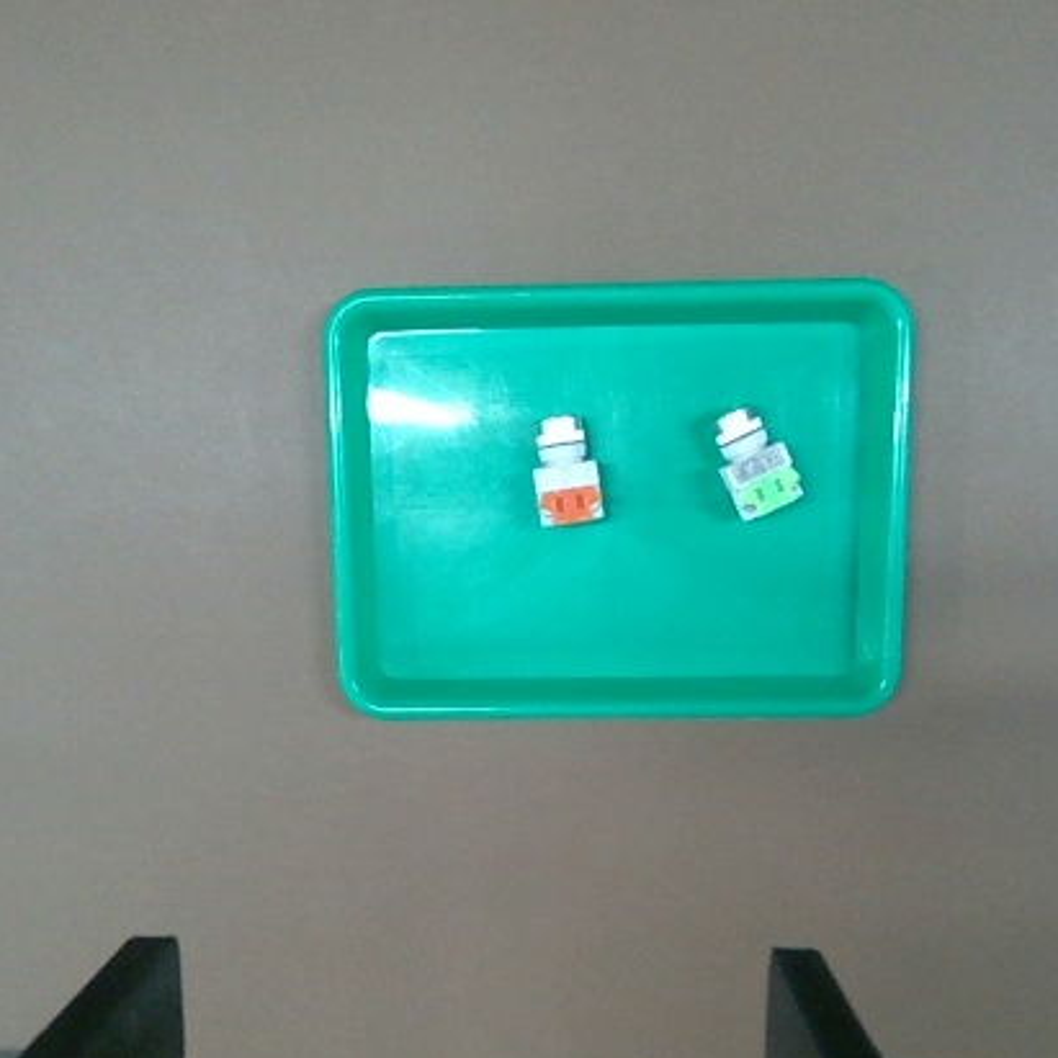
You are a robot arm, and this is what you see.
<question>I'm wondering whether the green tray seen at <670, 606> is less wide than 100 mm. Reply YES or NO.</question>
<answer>NO.</answer>
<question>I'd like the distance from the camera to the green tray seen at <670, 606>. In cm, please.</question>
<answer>61.6 cm.</answer>
